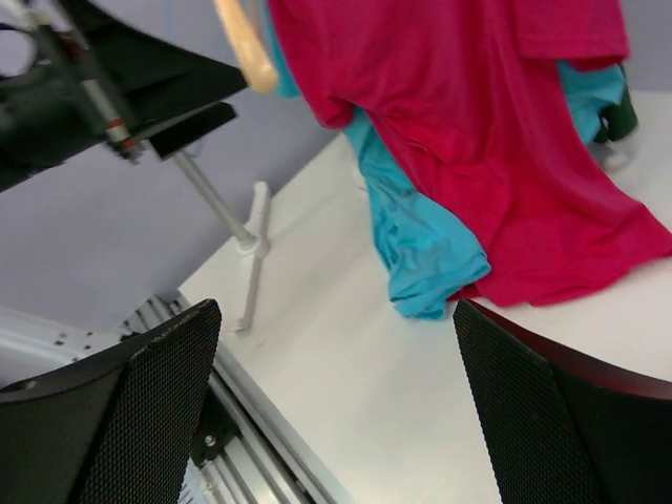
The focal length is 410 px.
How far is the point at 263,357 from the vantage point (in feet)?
1.981

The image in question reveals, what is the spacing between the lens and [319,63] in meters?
0.587

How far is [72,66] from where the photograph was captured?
0.745 feet

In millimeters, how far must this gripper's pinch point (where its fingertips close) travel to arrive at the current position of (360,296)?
451

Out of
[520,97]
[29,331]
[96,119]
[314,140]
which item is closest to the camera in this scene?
[96,119]

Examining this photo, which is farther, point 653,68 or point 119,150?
point 653,68

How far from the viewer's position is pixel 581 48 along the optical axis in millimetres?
370

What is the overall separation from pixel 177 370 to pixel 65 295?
30.34 inches

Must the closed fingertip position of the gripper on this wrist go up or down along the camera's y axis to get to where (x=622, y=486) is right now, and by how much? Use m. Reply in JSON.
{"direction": "down", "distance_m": 0.017}

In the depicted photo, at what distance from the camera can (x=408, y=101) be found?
1.813 ft

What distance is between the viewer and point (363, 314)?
574mm

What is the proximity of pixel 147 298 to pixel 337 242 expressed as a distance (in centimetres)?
42.4

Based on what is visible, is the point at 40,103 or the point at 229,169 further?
the point at 229,169

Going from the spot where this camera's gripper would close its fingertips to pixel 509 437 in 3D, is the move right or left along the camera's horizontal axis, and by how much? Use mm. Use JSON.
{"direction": "right", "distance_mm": 44}

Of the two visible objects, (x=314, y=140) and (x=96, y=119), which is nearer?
(x=96, y=119)

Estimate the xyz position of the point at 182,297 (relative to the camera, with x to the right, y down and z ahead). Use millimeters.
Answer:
(-308, 80, 800)

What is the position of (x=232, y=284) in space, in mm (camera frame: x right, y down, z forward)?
(-194, 50, 742)

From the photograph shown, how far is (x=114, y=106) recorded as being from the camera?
0.228m

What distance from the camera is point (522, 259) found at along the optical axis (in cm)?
48.7

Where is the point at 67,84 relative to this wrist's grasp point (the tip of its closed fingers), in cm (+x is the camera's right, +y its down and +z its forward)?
(-15.0, -11.5, 7.6)

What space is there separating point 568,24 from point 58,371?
1.471ft

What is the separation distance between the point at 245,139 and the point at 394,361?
0.551 m

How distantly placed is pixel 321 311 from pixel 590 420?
1.805 feet

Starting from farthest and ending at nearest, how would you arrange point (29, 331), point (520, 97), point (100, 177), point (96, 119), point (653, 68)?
1. point (100, 177)
2. point (653, 68)
3. point (29, 331)
4. point (520, 97)
5. point (96, 119)

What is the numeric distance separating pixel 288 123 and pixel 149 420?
0.843 m

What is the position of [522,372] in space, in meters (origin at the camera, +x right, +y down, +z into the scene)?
(0.042, 0.027, 0.094)

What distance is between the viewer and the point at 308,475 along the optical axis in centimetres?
46.7
